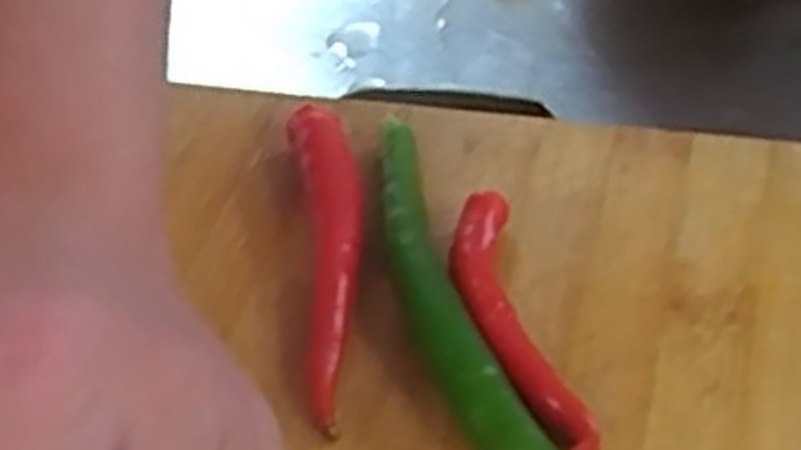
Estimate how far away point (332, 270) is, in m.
0.255
